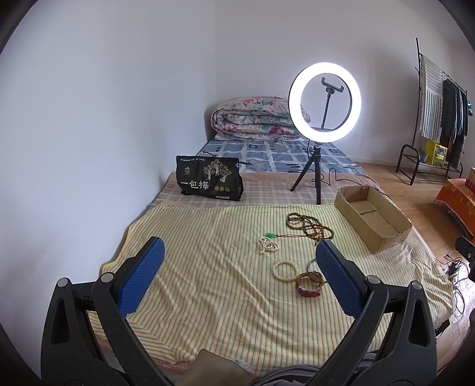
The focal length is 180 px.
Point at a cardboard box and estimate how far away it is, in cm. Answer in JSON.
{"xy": [381, 225], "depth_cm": 44.8}
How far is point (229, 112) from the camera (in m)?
1.25
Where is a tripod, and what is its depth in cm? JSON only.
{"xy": [315, 157], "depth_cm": 57.4}
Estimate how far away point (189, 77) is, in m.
0.88
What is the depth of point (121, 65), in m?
0.35
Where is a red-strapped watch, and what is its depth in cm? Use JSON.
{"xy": [315, 276], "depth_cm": 33.4}
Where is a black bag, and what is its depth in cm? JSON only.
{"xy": [215, 177], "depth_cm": 61.2}
